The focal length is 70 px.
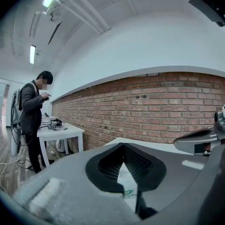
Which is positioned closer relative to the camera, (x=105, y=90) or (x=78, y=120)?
(x=105, y=90)

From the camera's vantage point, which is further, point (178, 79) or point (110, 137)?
point (110, 137)

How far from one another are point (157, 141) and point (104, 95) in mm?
753

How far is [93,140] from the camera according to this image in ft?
2.885

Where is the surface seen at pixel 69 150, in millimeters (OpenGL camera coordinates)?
(-1031, -889, -1339)

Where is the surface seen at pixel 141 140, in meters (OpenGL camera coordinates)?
(0.260, -0.257, -0.539)

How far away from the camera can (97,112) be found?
0.857 metres

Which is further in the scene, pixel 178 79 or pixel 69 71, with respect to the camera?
pixel 69 71

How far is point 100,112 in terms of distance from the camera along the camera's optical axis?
0.830 metres

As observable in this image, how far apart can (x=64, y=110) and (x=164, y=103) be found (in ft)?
6.411

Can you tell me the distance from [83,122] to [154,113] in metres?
0.986

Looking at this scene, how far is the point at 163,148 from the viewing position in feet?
1.162

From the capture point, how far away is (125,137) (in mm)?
630

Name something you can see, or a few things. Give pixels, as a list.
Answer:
- printed pack (127, 188)

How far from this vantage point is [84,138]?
1001 millimetres

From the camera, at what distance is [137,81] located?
1.961ft

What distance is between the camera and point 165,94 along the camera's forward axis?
449 millimetres

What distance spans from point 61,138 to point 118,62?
39.76 inches
